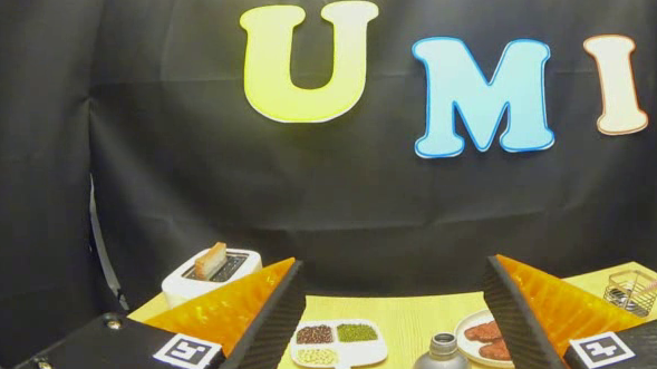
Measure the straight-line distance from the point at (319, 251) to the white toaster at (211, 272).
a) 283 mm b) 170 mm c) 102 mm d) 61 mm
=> a
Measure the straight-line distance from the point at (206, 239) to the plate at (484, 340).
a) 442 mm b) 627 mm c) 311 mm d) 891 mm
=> b
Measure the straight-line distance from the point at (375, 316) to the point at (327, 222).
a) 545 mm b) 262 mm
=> b
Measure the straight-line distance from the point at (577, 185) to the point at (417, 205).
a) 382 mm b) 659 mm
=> a
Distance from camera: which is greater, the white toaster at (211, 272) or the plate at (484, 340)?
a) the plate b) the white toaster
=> b
